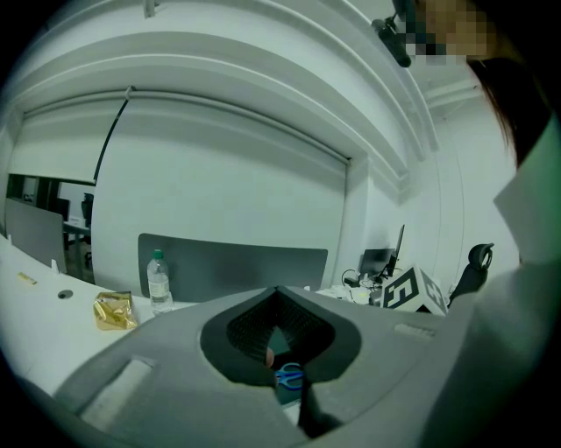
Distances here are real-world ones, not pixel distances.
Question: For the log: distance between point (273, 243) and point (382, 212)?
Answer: 117.6 cm

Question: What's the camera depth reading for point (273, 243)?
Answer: 83.4 cm

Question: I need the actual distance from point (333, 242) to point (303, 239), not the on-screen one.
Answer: 32.6 cm

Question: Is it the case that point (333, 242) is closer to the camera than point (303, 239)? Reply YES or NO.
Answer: NO

